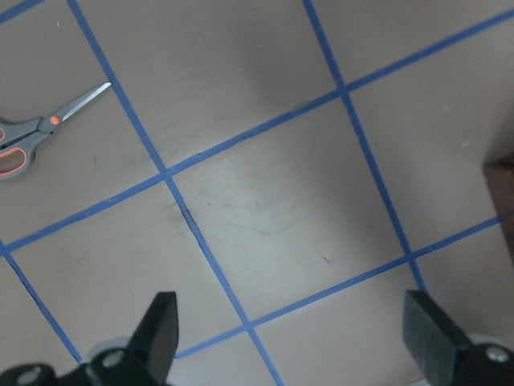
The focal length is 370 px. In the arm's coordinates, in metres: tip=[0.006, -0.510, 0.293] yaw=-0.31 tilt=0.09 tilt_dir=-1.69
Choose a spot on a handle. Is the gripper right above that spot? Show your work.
Handle: at (17, 157)
Spot straight below the gripper: (264, 193)
Gap right in the picture ~ -0.293 m
Gap up in the picture ~ 0.050 m
Picture right, in the arm's axes = (cos(yaw), sin(yaw)) = (cos(-0.31), sin(-0.31)) = (0.952, -0.305)
Picture up, in the arm's axes = (-sin(yaw), cos(yaw)) = (0.305, 0.952)
Move = gap right * picture right + gap up * picture up = -0.293 * (0.952, -0.305) + 0.050 * (0.305, 0.952) = (-0.264, 0.137) m
Goal = tip + move = (0.006, -0.510) + (-0.264, 0.137) = (-0.258, -0.373) m
Distance to move = sqrt((-0.264)**2 + 0.137**2) = 0.297 m
Lined up (within 0.02 m)? 0.297 >= 0.02, so no
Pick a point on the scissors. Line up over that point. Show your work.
Scissors: at (20, 138)
Spot straight below the gripper: (264, 193)
Gap right in the picture ~ -0.287 m
Gap up in the picture ~ 0.071 m
Picture right, in the arm's axes = (cos(yaw), sin(yaw)) = (cos(-0.31), sin(-0.31)) = (0.952, -0.305)
Picture up, in the arm's axes = (-sin(yaw), cos(yaw)) = (0.305, 0.952)
Move = gap right * picture right + gap up * picture up = -0.287 * (0.952, -0.305) + 0.071 * (0.305, 0.952) = (-0.252, 0.155) m
Goal = tip + move = (0.006, -0.510) + (-0.252, 0.155) = (-0.246, -0.355) m
Distance to move = sqrt((-0.252)**2 + 0.155**2) = 0.296 m
Lined up before the move (within 0.02 m)? 0.296 >= 0.02, so no
